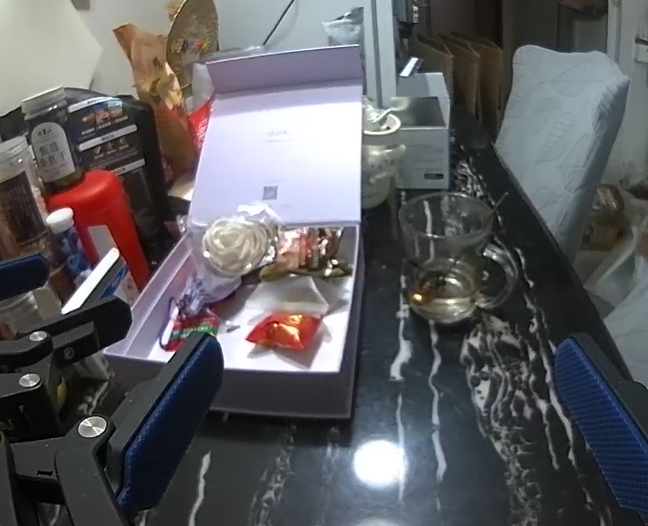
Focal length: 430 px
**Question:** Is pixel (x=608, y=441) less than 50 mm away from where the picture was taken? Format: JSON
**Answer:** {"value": false}

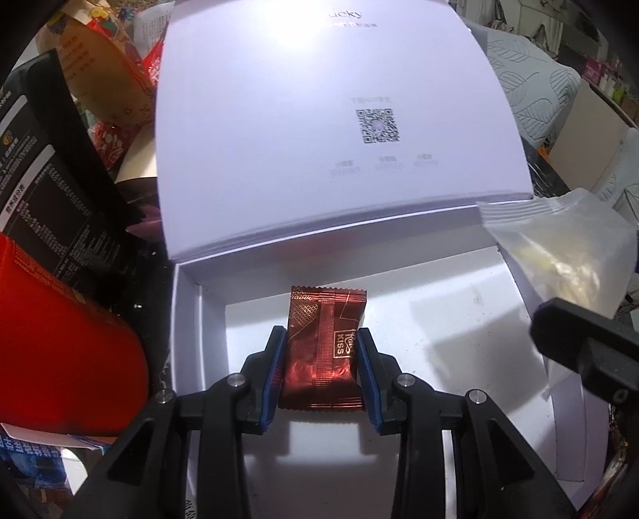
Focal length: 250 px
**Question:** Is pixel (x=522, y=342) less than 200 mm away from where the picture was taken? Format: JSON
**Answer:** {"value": true}

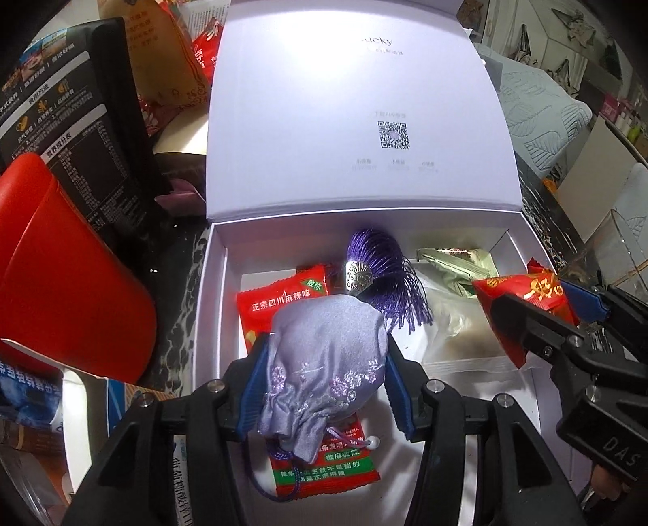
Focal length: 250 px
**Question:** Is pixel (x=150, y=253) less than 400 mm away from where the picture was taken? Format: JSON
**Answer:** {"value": true}

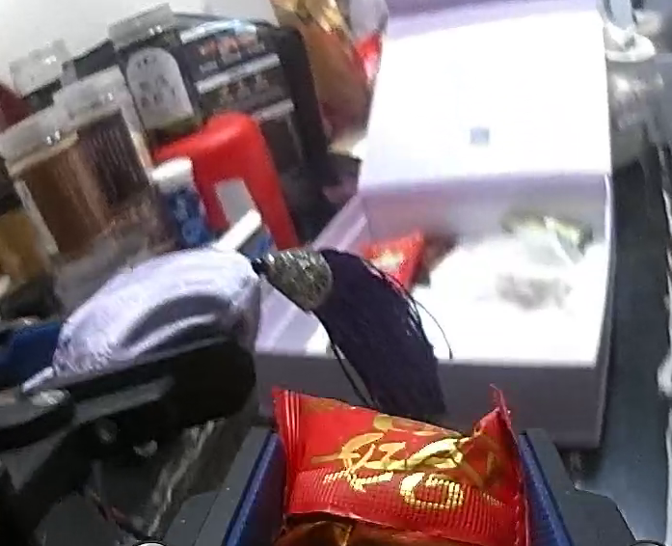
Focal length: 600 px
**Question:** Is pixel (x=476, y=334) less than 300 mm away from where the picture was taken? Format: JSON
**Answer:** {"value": false}

